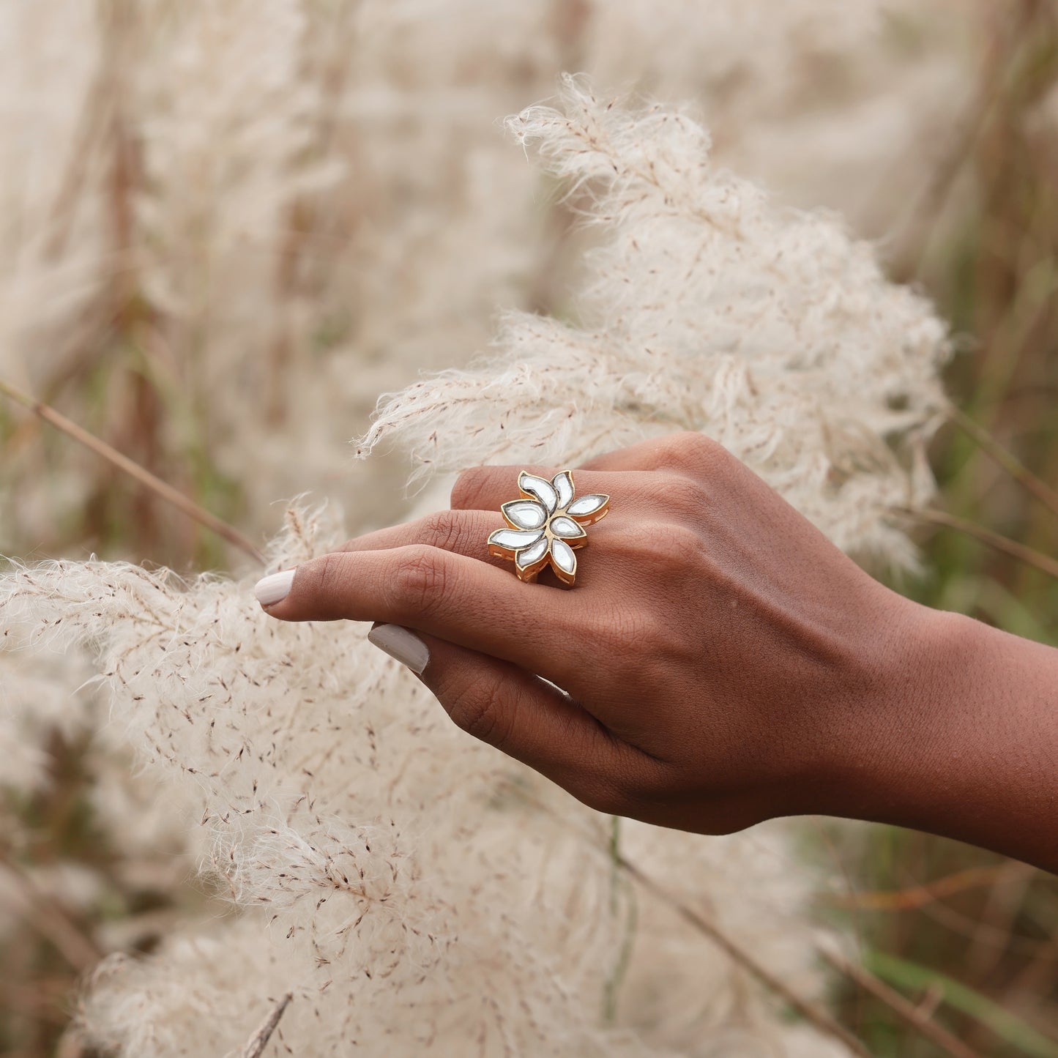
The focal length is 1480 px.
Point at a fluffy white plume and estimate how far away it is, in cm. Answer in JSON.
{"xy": [701, 337], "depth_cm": 45.5}
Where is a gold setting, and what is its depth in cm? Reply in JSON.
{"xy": [547, 526], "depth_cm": 37.1}
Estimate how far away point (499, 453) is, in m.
0.420
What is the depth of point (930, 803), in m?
0.384
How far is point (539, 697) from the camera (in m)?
0.368
